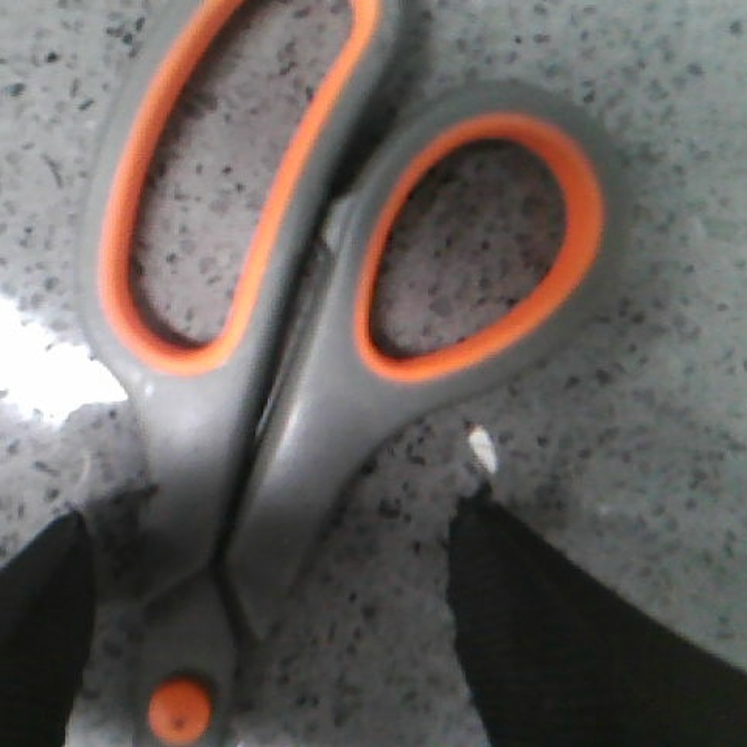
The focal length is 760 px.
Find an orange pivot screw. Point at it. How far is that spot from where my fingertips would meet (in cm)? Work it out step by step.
Where the fingertips would meet: pixel (282, 564), depth: about 11.7 cm
Orange pivot screw: pixel (176, 708), depth: about 12.3 cm
Forward = object depth - fingertip depth = 12.3 - 11.7 = 0.6 cm
Right of the fingertips: about -1.7 cm
Down from the fingertips: about 2.4 cm
Distance = sqrt(forward^2 + right^2 + down^2) = sqrt(0.6^2 + (-1.7)^2 + 2.4^2) = 3.0 cm
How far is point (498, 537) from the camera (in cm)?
9.9
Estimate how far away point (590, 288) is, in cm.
11.5
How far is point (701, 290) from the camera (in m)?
0.13
